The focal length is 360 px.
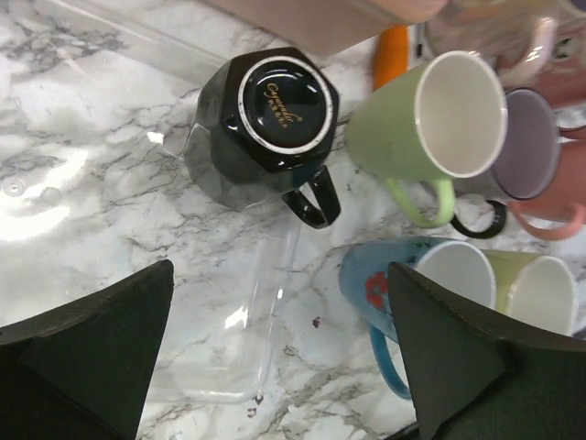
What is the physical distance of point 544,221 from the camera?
430 mm

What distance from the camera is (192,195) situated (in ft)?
0.873

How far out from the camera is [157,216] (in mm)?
257

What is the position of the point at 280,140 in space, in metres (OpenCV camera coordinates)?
(-0.007, -0.039, 0.167)

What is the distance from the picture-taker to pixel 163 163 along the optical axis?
0.842ft

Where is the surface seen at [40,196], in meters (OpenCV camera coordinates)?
(-0.164, -0.018, 0.228)

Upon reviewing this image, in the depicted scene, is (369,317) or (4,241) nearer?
(4,241)

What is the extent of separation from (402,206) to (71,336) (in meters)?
0.259

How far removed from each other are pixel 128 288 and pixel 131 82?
0.619ft

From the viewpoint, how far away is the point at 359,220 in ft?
1.068

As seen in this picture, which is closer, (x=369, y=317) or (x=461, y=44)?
(x=369, y=317)

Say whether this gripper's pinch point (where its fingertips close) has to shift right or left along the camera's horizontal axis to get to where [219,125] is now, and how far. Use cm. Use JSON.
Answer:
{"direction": "left", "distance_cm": 2.8}

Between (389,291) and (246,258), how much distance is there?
159 millimetres

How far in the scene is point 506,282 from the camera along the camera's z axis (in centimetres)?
25.5

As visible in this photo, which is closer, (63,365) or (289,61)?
(63,365)

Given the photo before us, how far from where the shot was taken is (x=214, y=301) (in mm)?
277

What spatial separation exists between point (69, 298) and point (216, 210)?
0.115 meters

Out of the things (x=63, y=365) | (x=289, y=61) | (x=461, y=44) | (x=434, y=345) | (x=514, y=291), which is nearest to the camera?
(x=63, y=365)

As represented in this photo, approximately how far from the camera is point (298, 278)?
11.98 inches

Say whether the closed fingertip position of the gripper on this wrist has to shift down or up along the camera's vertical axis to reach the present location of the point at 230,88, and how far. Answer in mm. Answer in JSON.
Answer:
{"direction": "up", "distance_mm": 80}

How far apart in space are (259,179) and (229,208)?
4.09 inches

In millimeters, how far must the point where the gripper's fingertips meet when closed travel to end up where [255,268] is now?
143

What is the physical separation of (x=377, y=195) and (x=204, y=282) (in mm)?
172

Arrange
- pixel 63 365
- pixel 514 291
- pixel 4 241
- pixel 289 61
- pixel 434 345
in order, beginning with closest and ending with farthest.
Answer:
pixel 63 365
pixel 434 345
pixel 289 61
pixel 4 241
pixel 514 291

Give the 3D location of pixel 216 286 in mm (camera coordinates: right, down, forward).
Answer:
(-61, 48, 277)

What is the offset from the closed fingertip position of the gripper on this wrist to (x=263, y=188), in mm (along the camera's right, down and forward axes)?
(-11, -38, 42)

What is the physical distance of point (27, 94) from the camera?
0.730ft
